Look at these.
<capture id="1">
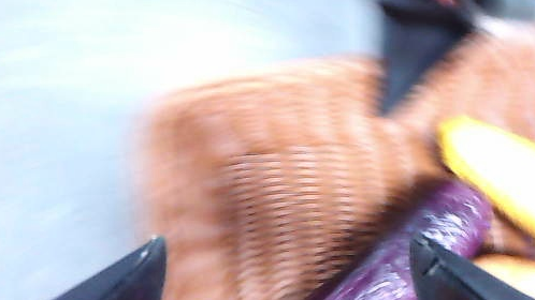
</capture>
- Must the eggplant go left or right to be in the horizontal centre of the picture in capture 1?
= left
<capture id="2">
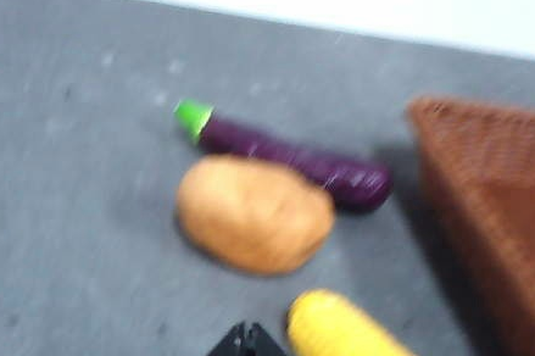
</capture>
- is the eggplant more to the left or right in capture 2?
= right
